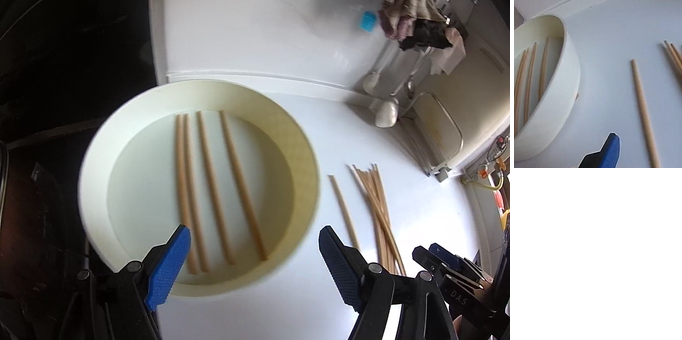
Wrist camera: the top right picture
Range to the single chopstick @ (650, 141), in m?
0.216 meters
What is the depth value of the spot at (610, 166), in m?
0.102 meters
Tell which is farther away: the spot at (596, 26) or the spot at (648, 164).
the spot at (596, 26)
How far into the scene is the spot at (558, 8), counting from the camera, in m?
0.453 meters
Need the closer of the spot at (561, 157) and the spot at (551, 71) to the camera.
the spot at (561, 157)
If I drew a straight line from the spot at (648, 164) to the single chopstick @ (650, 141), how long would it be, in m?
0.029 meters
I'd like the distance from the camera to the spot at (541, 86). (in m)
0.322 meters
